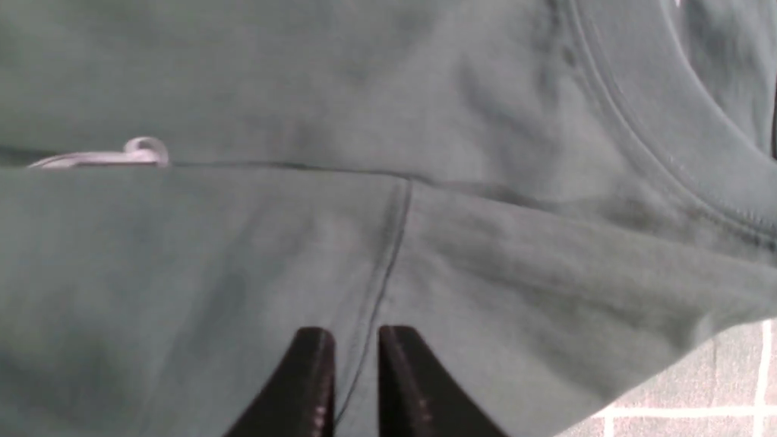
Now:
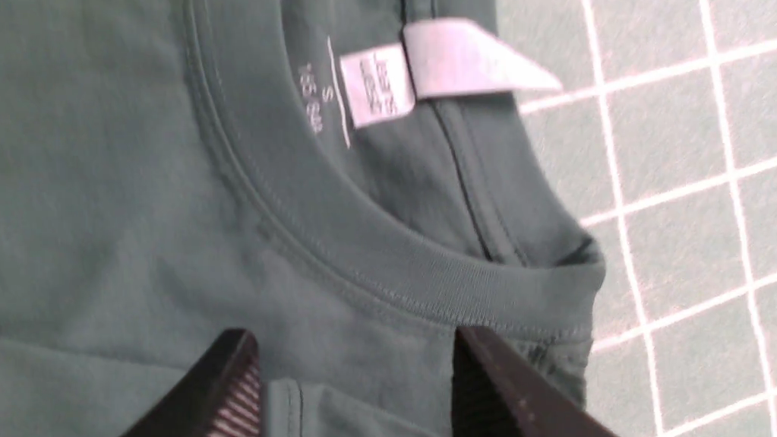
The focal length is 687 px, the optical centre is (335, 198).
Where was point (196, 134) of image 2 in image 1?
out of view
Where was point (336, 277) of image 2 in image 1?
[623, 126]
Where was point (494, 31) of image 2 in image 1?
out of view
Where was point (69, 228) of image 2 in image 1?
out of view
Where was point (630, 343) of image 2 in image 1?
out of view
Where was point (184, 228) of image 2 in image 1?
[499, 30]
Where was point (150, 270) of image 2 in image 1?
[457, 60]
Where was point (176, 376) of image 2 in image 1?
[449, 166]
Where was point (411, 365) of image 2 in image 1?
[663, 238]
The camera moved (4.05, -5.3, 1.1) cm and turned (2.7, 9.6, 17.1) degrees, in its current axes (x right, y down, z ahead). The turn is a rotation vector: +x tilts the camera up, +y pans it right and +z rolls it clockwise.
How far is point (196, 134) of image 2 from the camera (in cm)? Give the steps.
In image 1: out of view, so can't triangulate
Estimated depth: about 18.9 cm
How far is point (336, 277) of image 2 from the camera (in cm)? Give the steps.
In image 1: (623, 126)
Lens distortion: small
Corrected for the turn = (623, 126) rotated by (-2.7, -9.6, -17.1) degrees = (469, 101)
Parallax in y = 101 - 277 = -176 px
Pixels from centre = 101 - 198 = -97 px
Depth = (focal length * move down - pixels from centre * move ahead) / parallax = (687 * (-5.3) - (-97) * 1.1) / (-176) = (-3641.1 - (-106.7)) / (-176) = -3534.4 / (-176) = 20.1 cm
